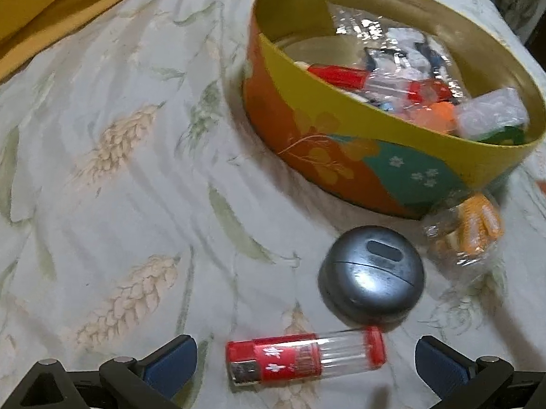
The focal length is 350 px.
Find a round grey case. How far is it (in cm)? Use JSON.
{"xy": [371, 277], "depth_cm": 20.4}
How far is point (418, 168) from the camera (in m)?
0.214
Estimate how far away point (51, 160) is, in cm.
20.2
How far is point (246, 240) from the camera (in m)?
0.219
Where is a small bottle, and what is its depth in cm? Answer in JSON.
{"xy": [290, 356], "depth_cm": 18.1}
